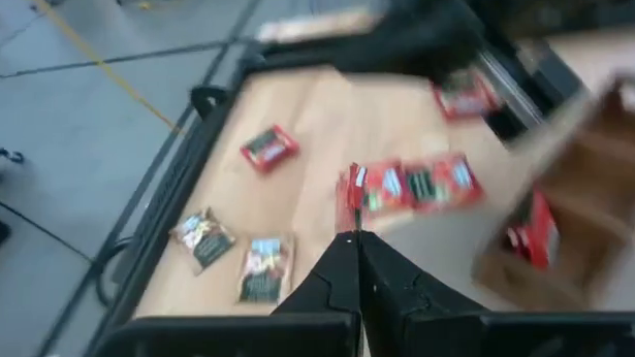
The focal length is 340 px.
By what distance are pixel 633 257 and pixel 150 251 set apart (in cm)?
48.2

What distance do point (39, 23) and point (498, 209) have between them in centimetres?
565.4

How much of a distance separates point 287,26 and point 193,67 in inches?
84.18

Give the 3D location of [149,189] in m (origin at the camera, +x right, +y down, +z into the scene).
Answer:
(-0.911, 0.059, 1.813)

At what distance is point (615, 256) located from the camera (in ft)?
0.83

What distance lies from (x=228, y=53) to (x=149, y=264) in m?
2.44

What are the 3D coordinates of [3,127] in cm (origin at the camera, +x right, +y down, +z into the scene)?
(-252.2, -41.0, 269.3)

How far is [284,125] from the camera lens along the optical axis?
19.68 inches

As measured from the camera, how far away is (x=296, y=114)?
0.51m

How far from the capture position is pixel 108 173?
1.99 m

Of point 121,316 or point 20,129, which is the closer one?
point 121,316

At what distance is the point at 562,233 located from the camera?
292 millimetres

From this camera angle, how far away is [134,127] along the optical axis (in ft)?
7.34

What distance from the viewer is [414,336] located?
55mm

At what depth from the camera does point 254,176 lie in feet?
1.48

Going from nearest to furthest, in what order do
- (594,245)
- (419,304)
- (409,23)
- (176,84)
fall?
(419,304)
(409,23)
(594,245)
(176,84)

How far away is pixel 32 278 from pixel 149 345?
213.2cm

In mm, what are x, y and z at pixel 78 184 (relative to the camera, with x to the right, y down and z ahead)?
(-1423, 34, 1993)

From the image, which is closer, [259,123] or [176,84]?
[259,123]

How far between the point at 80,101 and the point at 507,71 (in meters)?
3.24

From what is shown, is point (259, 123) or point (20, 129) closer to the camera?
point (259, 123)

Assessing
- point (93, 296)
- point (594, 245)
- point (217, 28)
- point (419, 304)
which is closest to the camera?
point (419, 304)

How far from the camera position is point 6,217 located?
6.449ft
